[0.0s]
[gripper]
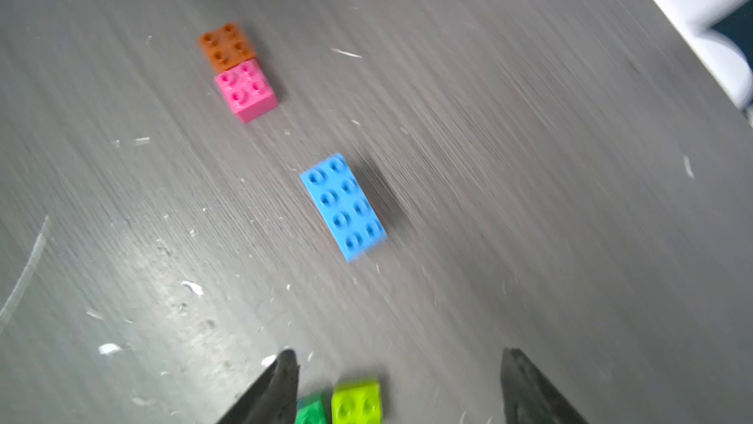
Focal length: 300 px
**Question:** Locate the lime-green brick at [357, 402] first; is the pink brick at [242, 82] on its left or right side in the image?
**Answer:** left

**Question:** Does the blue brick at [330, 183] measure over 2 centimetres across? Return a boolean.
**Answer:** true

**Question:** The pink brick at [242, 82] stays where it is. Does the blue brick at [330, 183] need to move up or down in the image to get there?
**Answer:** up

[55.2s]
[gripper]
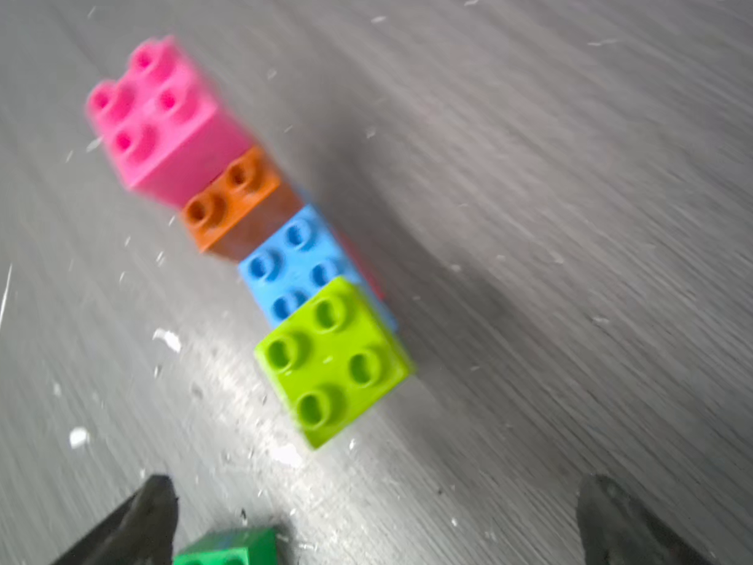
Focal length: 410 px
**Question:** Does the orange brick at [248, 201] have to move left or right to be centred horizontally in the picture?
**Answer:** right

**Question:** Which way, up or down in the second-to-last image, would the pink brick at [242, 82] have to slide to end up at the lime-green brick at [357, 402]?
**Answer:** down

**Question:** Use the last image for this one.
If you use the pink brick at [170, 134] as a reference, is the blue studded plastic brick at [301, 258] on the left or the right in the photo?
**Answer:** right

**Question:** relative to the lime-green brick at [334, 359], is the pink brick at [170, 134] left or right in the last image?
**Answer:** left

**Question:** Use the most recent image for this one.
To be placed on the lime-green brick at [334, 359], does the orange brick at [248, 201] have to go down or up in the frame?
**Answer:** down

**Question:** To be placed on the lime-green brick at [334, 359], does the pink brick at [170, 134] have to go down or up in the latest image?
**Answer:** down

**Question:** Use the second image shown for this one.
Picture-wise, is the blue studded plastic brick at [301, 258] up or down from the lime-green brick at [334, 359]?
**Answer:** up

